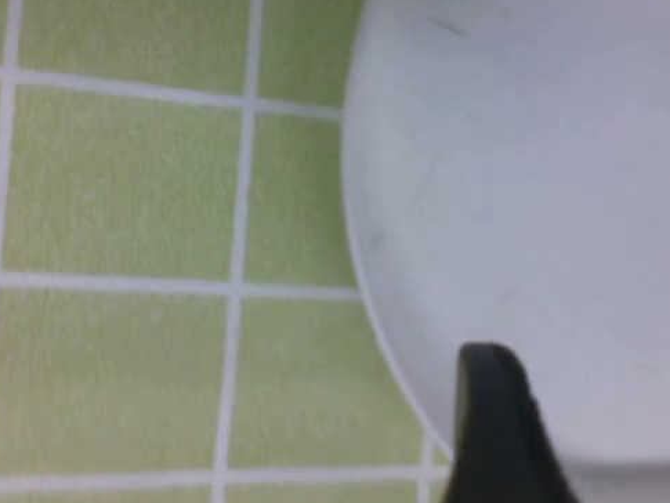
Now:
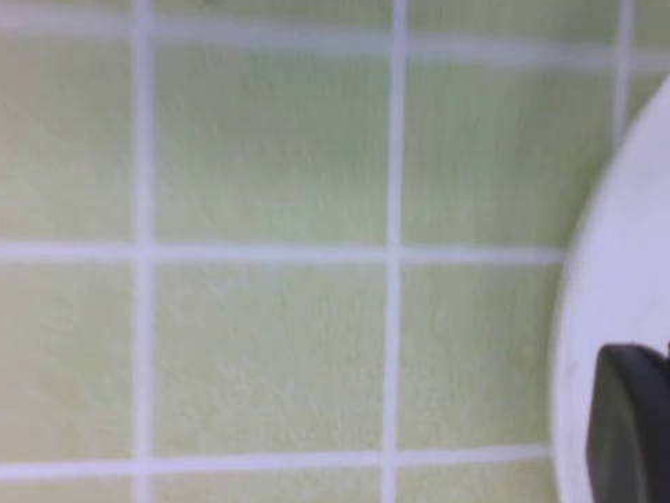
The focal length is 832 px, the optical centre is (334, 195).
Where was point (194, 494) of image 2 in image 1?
[45, 308]
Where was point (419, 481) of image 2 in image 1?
[262, 313]
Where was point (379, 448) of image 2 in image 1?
[226, 279]
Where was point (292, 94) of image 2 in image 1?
out of view
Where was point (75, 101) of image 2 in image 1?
out of view
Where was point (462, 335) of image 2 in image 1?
[308, 182]
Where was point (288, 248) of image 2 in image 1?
[149, 85]
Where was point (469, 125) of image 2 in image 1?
out of view
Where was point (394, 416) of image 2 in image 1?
[242, 251]
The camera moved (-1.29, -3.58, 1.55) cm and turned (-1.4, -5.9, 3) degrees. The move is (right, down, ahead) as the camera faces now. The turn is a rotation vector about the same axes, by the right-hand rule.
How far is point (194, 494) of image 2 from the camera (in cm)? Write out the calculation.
In image 1: (45, 308)
Lens distortion: small
With the camera's turn undone = (45, 308) rotated by (1.4, 5.9, -3) degrees = (144, 297)
Parallax in y = 297 - 494 = -197 px
Pixels from centre = 297 - 195 = 102 px
Depth = (focal length * move down - pixels from centre * move ahead) / parallax = (832 * (-3.58) - 102 * 1.55) / (-197) = (-2978.56 - 158.1) / (-197) = -3136.66 / (-197) = 15.9 cm
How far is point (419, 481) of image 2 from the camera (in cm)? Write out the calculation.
In image 1: (262, 313)
Lens distortion: small
With the camera's turn undone = (262, 313) rotated by (1.4, 5.9, -3) degrees = (354, 293)
Parallax in y = 293 - 481 = -188 px
Pixels from centre = 293 - 195 = 98 px
Depth = (focal length * move down - pixels from centre * move ahead) / parallax = (832 * (-3.58) - 98 * 1.55) / (-188) = (-2978.56 - 151.9) / (-188) = -3130.46 / (-188) = 16.7 cm
